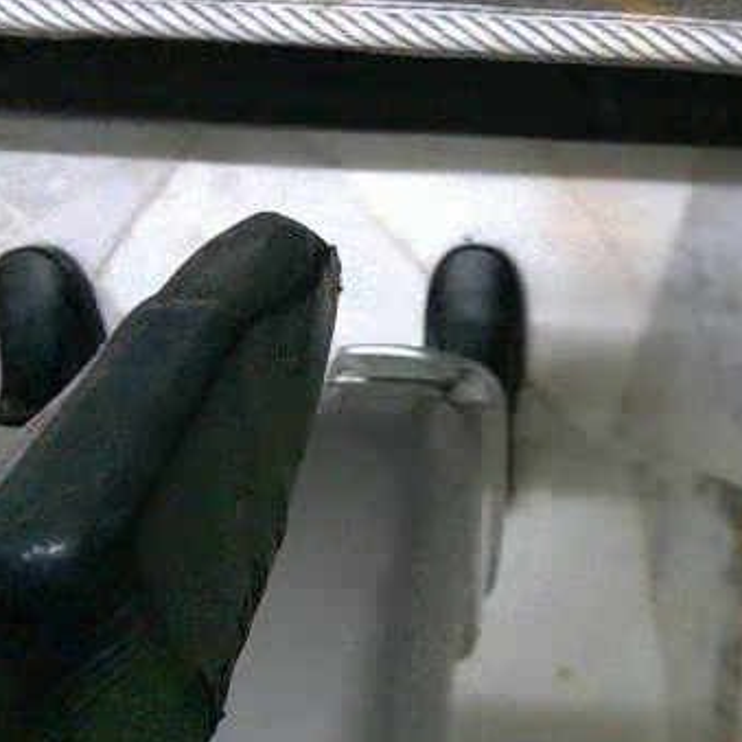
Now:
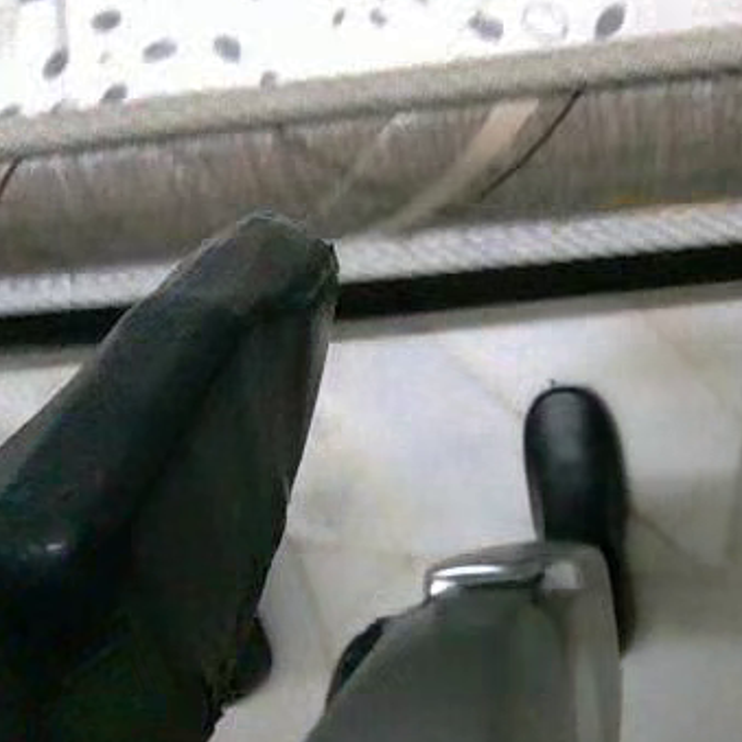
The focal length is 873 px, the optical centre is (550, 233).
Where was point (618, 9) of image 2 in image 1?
out of view
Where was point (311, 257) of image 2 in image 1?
on the gripper
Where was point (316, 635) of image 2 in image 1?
hidden
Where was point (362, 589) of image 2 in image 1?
hidden
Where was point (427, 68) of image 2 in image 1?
out of view
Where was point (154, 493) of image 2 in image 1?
on the gripper
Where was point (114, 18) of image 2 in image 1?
out of view
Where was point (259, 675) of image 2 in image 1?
hidden
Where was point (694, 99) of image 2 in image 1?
out of view
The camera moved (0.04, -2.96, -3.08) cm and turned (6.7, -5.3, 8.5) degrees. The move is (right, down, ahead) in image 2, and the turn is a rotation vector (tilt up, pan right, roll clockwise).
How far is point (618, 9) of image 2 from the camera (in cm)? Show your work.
Match in image 1: out of view, so can't triangulate
Depth by eye ~ 21.9 cm
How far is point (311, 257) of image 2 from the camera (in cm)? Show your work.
Match in image 1: it moves with the camera, so can't triangulate
Depth by eye ~ 9.3 cm
